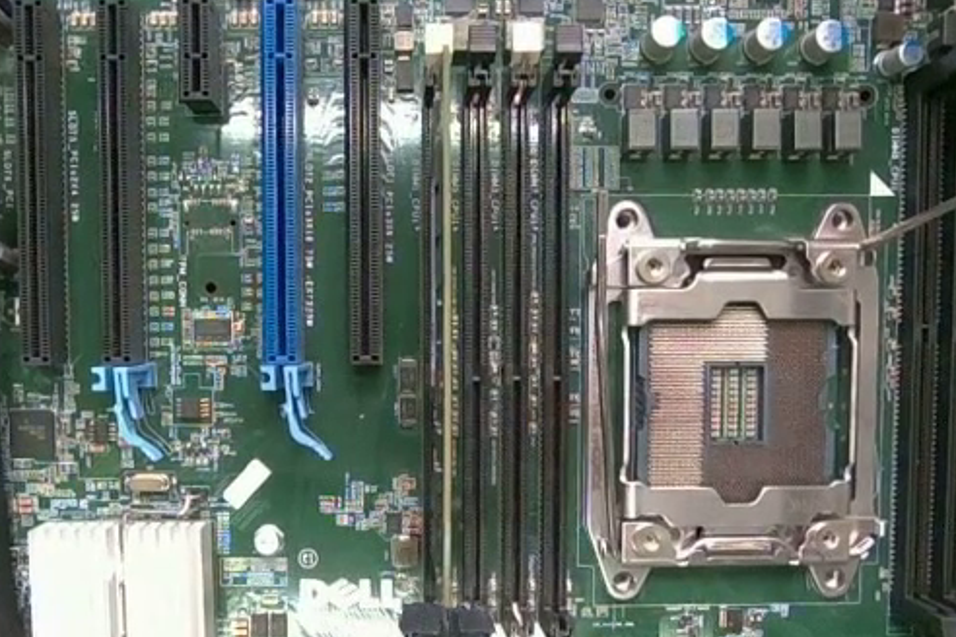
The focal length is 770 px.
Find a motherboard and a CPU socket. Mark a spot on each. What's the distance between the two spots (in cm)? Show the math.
Motherboard: pixel (438, 261), depth ≈ 19.6 cm
CPU socket: pixel (733, 385), depth ≈ 19.7 cm
Gap in the image plane ≈ 8.3 cm
Depth gap = 19.7 − 19.6 = 0.1 cm
Straight-line distance = √(gap in the image plane² + depth gap²) = √(8.3² + 0.1²) = 8.3 cm
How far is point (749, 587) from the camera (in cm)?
20.2
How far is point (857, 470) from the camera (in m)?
0.199
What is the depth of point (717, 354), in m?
0.196
